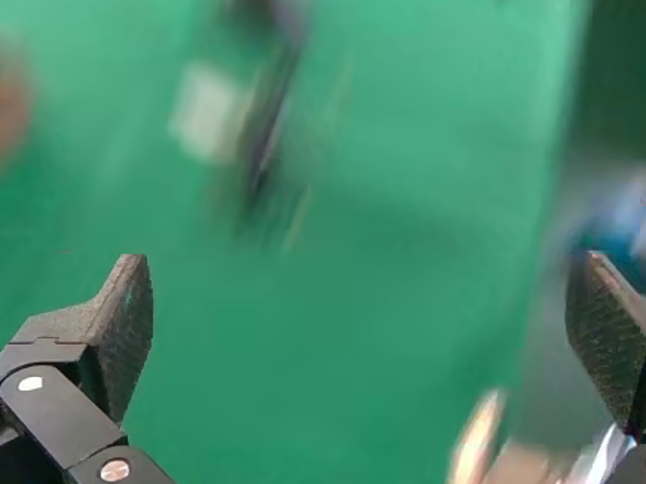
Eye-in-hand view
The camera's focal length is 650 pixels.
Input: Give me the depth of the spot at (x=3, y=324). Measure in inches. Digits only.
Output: 16.6
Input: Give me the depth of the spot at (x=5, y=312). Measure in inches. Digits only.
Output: 16.8
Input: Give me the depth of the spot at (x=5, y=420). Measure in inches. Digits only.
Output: 4.1
